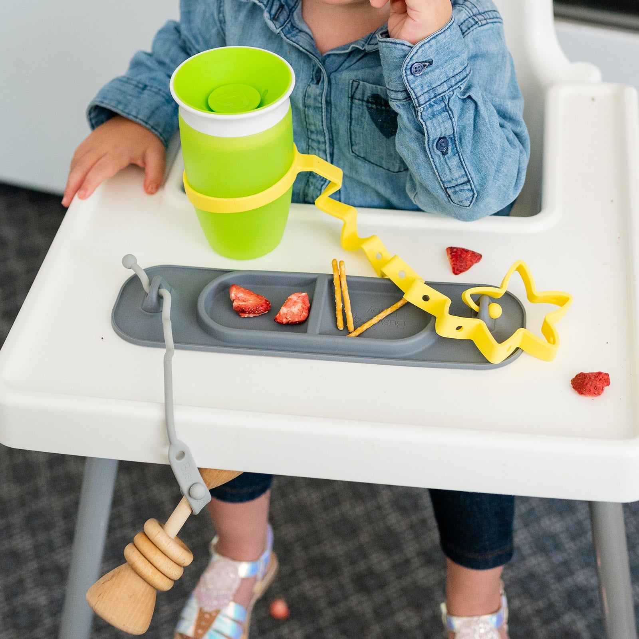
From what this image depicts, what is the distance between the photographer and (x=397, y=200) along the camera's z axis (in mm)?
744

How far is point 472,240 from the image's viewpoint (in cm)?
64

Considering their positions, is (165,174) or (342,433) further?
(165,174)

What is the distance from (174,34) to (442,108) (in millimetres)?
404

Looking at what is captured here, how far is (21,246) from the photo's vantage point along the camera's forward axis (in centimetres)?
140

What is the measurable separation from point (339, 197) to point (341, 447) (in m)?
0.36

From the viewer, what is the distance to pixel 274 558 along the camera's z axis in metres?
0.98

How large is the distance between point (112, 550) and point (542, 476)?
0.74 meters

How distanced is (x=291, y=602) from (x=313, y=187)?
1.93 feet

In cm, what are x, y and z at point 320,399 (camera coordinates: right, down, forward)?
(0, 6, 52)

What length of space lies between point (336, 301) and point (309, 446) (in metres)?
0.13

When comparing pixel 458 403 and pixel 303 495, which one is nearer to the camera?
pixel 458 403

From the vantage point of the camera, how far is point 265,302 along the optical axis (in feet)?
1.90

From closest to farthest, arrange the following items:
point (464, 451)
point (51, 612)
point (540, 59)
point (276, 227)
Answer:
point (464, 451) → point (276, 227) → point (540, 59) → point (51, 612)

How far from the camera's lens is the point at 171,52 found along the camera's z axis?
82cm

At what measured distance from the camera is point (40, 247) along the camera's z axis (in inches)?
54.9

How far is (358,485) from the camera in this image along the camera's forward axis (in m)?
1.09

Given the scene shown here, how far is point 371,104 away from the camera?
27.6 inches

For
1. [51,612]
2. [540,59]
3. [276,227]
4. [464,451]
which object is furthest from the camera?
[51,612]

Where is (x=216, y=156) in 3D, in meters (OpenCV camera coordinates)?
(-0.08, -0.13, 0.54)

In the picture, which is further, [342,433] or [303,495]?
[303,495]

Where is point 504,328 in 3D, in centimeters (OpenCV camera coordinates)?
(15, 1, 56)

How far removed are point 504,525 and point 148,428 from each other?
44cm
